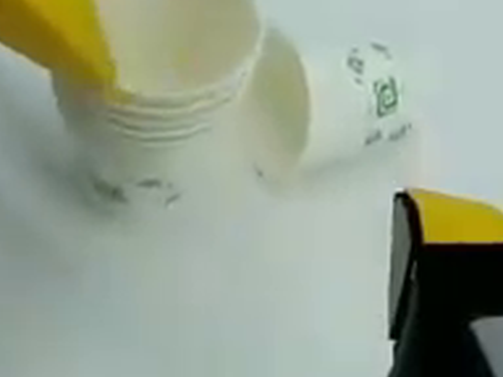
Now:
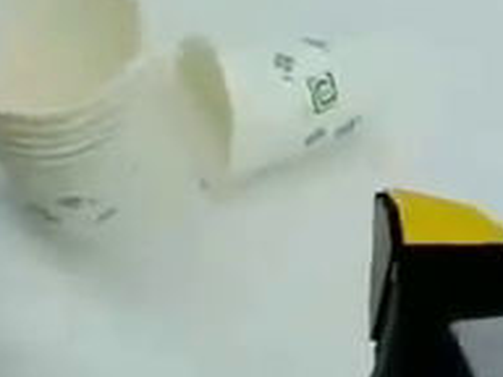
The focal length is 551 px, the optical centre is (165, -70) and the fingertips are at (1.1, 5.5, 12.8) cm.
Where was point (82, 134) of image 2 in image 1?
[194, 119]
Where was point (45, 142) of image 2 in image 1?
[154, 124]
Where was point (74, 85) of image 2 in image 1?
[200, 72]
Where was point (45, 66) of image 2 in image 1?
[176, 50]
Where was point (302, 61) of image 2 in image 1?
[370, 65]
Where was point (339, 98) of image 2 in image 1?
[399, 103]
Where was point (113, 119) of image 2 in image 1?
[229, 107]
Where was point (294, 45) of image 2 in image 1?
[364, 49]
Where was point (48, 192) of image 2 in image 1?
[135, 173]
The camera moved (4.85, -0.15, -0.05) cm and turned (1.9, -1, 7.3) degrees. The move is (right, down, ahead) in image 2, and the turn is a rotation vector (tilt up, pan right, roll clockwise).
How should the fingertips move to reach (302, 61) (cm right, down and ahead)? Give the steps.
Match in image 1: (370, 65)
Lens distortion: too large to triangulate
Depth: about 24.2 cm
Right of the camera: about 6.3 cm
Down from the camera: about 6.0 cm
From the fingertips = (right, down, depth) - fingertips = (6.3, 6.0, 24.2) - (1.1, 5.5, 12.8) = (5.2, 0.5, 11.4) cm
Between the fingers? no
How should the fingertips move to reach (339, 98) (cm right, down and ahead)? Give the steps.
Match in image 1: (399, 103)
Lens distortion: too large to triangulate
Depth: about 23.8 cm
Right of the camera: about 8.0 cm
Down from the camera: about 7.8 cm
From the fingertips = (right, down, depth) - fingertips = (8.0, 7.8, 23.8) - (1.1, 5.5, 12.8) = (6.9, 2.3, 11.0) cm
Between the fingers? no
